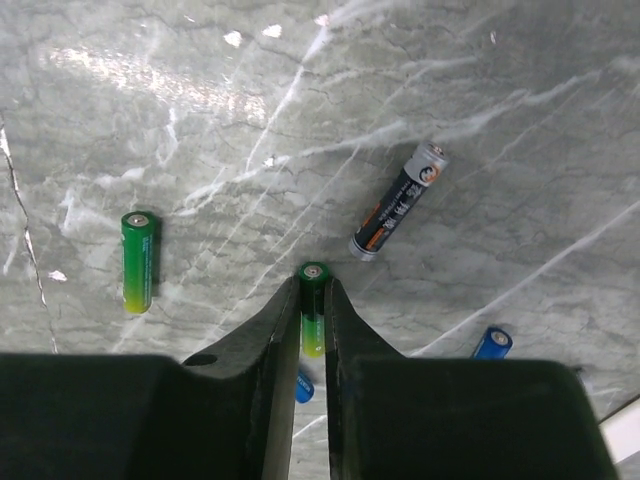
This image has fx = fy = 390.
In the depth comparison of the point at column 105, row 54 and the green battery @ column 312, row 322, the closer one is the point at column 105, row 54.
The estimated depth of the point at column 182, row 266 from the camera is fifteen centimetres.
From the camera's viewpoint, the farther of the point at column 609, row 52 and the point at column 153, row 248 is the point at column 153, row 248.
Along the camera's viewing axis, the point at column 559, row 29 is ten centimetres out.
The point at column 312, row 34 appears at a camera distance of ten centimetres.
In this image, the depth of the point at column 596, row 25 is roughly ten centimetres.
